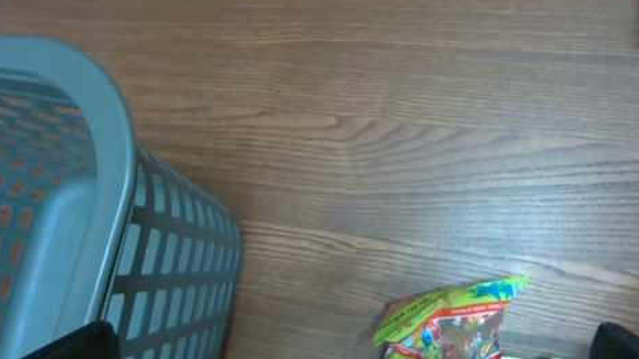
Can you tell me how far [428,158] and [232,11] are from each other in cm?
29.1

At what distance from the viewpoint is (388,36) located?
0.491 metres

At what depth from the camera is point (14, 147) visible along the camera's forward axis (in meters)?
0.402

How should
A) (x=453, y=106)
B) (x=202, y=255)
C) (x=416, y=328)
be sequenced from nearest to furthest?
(x=202, y=255)
(x=416, y=328)
(x=453, y=106)

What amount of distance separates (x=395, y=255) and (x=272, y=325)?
14.4cm

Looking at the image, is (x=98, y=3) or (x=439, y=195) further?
(x=98, y=3)

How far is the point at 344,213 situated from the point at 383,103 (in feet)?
0.408

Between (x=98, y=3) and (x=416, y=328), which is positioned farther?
(x=98, y=3)

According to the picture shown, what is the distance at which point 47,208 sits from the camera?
503 millimetres

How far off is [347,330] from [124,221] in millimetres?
293

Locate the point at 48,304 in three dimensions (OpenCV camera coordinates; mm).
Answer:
(-287, 134, 485)

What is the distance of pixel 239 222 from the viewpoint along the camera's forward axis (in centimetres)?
48.3

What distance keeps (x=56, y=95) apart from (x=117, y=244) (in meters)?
0.097

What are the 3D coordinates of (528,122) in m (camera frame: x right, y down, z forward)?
(0.212, -0.058, 0.439)

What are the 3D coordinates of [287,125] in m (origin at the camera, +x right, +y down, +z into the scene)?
(-0.034, -0.059, 0.494)

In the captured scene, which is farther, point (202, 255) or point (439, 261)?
point (439, 261)

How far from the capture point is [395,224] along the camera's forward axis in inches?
17.60

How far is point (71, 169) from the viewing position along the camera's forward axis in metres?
0.474

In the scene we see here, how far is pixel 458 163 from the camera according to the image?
0.446 metres

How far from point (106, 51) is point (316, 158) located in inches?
11.96

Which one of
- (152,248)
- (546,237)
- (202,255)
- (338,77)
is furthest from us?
(338,77)

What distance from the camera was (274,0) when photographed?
1.739 ft

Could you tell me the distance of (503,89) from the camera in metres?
0.451
